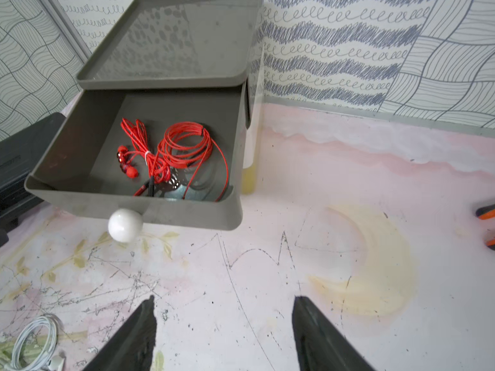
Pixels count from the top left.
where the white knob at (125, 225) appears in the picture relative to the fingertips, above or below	above
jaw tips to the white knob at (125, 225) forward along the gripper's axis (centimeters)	9
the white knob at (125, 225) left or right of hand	left
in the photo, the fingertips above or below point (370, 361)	above
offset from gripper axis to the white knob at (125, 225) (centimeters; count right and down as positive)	(-9, 2)
